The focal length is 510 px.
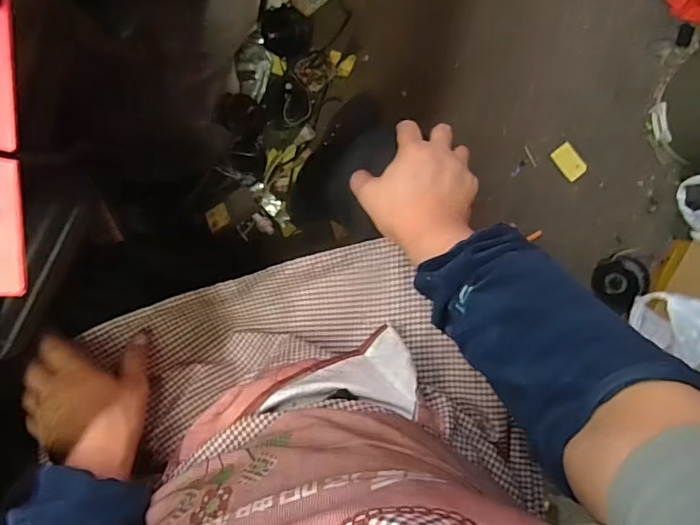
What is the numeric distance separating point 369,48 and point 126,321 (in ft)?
2.487

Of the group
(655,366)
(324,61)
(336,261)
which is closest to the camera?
(655,366)

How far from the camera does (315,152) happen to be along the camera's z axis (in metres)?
1.041

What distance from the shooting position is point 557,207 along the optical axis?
1053 millimetres

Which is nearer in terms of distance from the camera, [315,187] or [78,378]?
[78,378]

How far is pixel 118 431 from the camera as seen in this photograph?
1.413ft

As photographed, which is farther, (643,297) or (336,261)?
(643,297)

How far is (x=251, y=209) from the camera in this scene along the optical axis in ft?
3.399

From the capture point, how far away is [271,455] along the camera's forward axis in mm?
354

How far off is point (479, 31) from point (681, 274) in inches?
23.86

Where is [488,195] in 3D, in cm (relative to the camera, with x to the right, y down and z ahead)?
(28.6, -13.9, 105.8)

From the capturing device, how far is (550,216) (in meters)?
1.057

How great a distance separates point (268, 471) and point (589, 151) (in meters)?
0.961

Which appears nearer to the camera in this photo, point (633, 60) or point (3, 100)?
point (3, 100)

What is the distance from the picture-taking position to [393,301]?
53.0 centimetres

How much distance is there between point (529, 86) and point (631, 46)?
0.687ft

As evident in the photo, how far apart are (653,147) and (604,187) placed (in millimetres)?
125

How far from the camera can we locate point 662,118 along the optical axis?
3.321ft

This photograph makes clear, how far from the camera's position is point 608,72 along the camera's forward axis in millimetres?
1033

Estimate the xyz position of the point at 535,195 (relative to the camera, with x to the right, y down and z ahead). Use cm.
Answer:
(38.1, -13.8, 105.3)

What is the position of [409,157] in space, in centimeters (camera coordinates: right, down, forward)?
(5.8, -10.3, 50.1)

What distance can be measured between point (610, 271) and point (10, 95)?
1.038 meters

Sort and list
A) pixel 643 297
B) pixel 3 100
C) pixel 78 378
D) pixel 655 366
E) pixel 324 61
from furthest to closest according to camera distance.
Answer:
pixel 324 61
pixel 643 297
pixel 78 378
pixel 655 366
pixel 3 100
